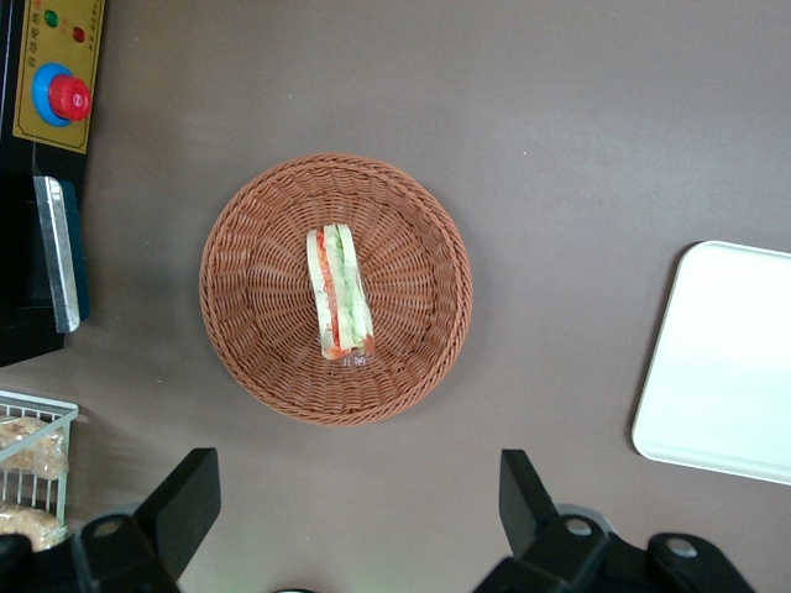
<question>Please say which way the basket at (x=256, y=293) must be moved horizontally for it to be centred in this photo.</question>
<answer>Right.</answer>
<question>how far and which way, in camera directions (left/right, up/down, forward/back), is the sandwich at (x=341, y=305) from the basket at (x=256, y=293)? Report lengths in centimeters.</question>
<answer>Right: 10.9 centimeters, down: 1.4 centimeters, back: 7.7 centimeters.</answer>
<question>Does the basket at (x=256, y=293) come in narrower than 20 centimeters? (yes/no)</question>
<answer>No.</answer>
